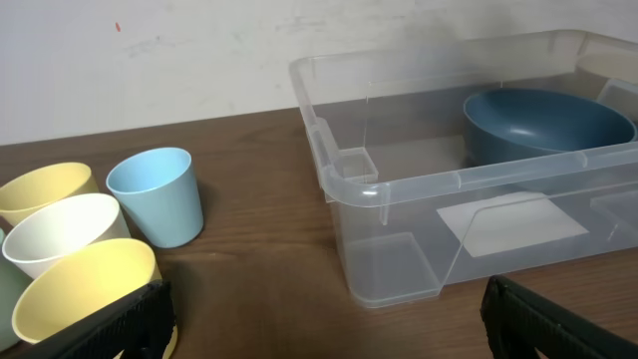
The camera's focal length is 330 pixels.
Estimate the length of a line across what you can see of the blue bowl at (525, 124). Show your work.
Physical size ≈ 15.6 cm
Edge pixels: (465, 131), (609, 108)
Size in the image = √((609 - 465)² + (131 - 108)²) = 146 px
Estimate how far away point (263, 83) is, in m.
0.573
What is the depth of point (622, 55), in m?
0.360
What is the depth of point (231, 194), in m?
0.406
